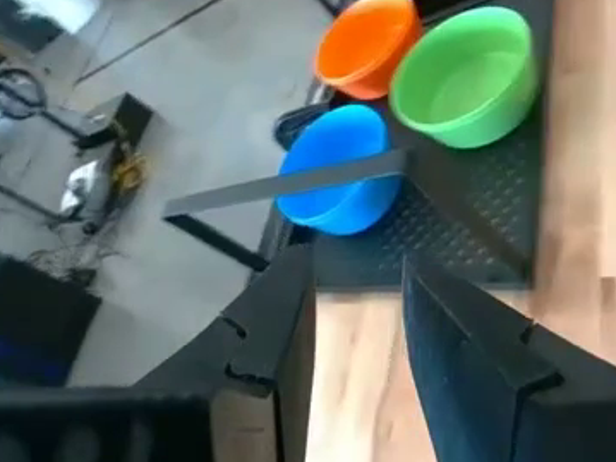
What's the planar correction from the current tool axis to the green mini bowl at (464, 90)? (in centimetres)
The in-plane displacement from the gripper axis to the green mini bowl at (464, 90) amounts to 12.5 centimetres to the right and 3.9 centimetres down.
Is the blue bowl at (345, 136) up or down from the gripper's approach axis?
To aim directly at the blue bowl at (345, 136), the end effector must shift, in its own frame, down.
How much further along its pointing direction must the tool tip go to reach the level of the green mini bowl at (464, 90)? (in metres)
Projected onto the approach axis, the distance from the fingertips to the green mini bowl at (464, 90) comes to 0.393 metres.
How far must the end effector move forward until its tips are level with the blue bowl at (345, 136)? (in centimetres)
For the fingertips to be even with the blue bowl at (345, 136), the arm must advance 41.8 centimetres.
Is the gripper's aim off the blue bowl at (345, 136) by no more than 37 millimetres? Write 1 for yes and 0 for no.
0
